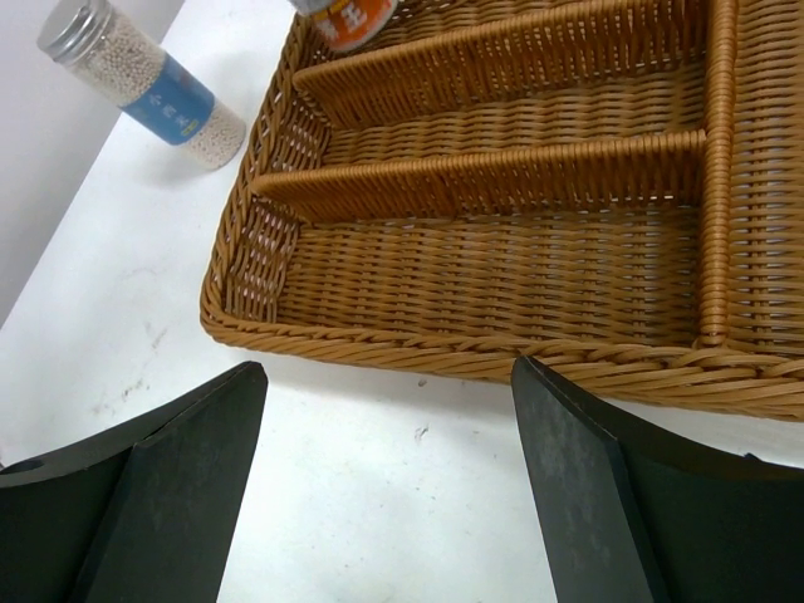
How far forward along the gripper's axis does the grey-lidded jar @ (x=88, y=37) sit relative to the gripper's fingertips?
28.0 cm
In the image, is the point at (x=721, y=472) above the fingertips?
no
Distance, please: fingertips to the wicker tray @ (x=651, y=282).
15.3 cm
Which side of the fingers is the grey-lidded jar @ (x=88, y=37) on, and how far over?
left by 21.2 cm
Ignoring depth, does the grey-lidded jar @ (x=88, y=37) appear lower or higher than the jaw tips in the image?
higher
